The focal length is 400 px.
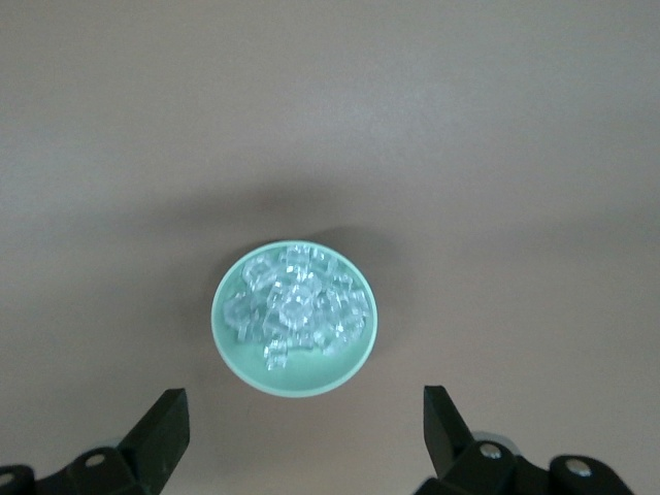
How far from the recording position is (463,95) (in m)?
0.337

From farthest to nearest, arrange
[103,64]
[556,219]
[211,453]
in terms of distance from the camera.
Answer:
[211,453] → [556,219] → [103,64]

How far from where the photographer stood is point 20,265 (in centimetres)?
36.3

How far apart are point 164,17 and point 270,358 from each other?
300 mm

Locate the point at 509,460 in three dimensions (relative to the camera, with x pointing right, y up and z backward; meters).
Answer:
(0.045, -0.053, -0.100)

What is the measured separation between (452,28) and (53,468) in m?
0.571

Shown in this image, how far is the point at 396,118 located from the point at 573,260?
21.3 centimetres

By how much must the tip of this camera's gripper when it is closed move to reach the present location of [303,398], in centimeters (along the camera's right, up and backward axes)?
(-1.8, -9.0, -23.4)

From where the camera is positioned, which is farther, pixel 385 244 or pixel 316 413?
pixel 316 413

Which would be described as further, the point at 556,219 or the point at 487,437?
the point at 487,437

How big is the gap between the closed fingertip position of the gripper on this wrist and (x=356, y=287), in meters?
0.176

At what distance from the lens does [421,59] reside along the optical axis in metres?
0.330

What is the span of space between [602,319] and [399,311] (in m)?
0.199

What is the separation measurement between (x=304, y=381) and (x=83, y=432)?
9.64 inches

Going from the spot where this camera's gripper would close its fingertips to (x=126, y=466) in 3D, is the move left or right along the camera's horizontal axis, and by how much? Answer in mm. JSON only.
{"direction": "left", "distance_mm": 42}

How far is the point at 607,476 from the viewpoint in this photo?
92 mm

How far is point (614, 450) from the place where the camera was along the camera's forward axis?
41.6 centimetres

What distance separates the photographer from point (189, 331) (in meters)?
0.380

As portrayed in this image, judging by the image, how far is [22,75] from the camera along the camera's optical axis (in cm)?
32.9

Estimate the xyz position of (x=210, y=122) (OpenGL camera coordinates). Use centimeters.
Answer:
(-10.3, 10.8, -33.9)

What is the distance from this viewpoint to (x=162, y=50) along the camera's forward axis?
0.326 m

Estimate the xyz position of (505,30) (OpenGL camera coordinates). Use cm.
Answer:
(14.3, 18.1, -32.7)

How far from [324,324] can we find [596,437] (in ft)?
1.046

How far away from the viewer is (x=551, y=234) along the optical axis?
365 mm

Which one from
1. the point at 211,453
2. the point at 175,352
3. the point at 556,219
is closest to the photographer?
the point at 556,219

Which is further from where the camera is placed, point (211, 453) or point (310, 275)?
point (211, 453)

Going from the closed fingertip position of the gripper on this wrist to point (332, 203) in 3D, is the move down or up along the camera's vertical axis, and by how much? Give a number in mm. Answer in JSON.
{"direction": "up", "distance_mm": 100}
